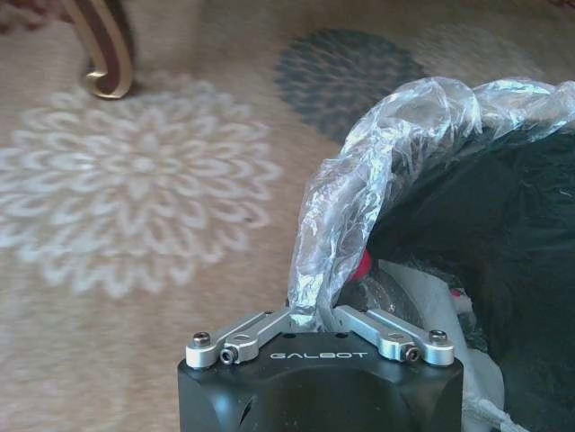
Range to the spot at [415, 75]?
806 mm.
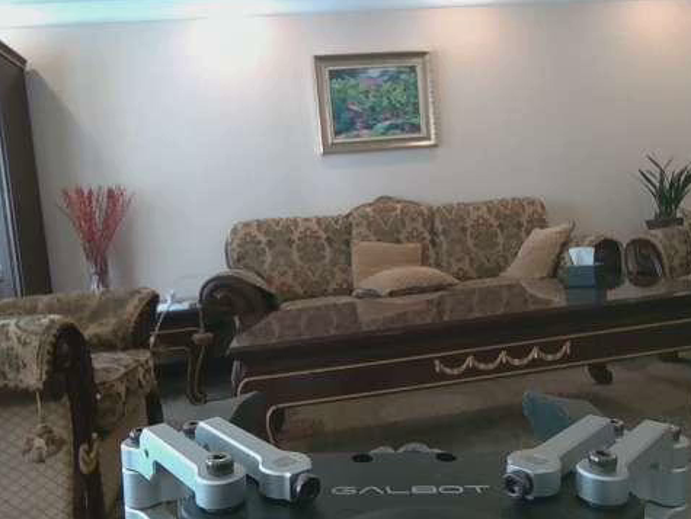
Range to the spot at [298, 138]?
3847 mm.
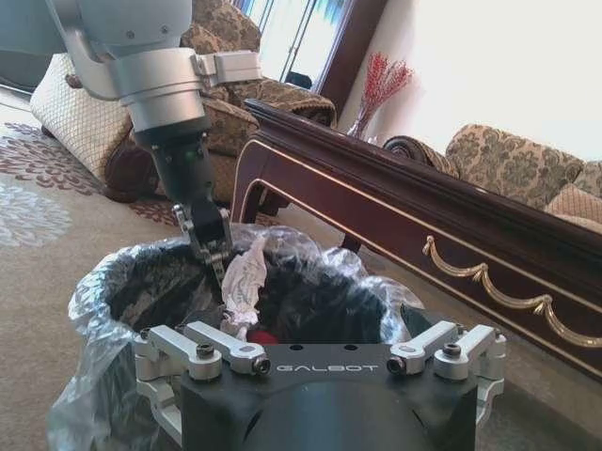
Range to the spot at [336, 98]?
3264 mm.
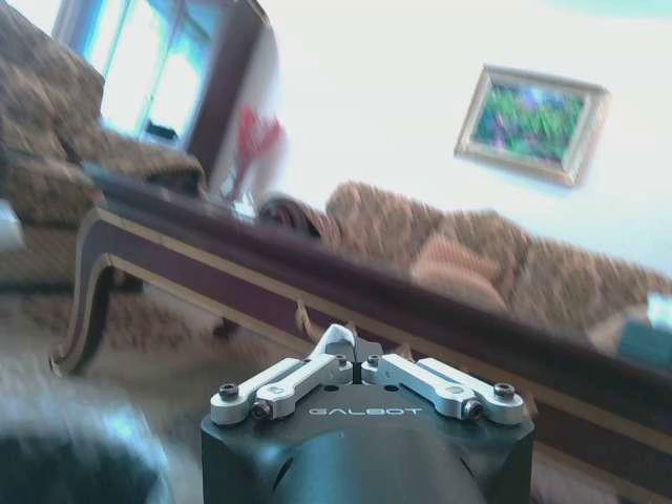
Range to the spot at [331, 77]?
3149 mm.
